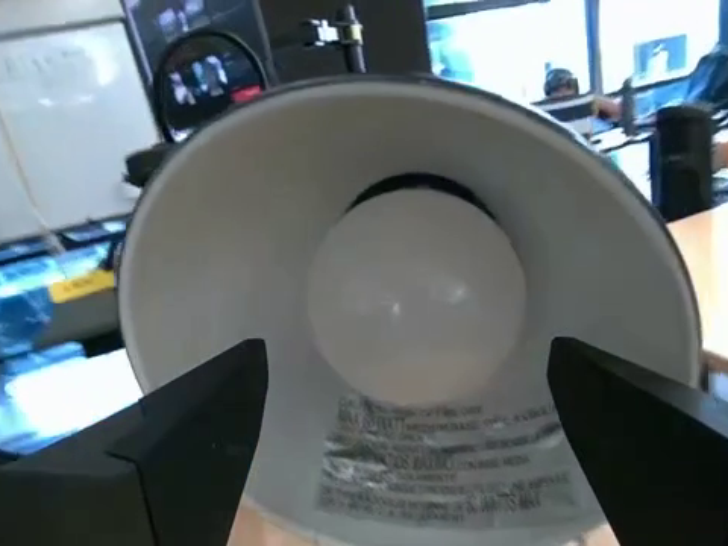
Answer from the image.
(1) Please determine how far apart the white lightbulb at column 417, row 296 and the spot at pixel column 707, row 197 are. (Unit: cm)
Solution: About 128 cm
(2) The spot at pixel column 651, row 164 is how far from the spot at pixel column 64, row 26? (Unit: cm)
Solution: About 239 cm
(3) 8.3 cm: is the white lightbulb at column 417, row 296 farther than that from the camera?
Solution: Yes
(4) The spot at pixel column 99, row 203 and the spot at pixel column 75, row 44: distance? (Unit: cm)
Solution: About 71 cm
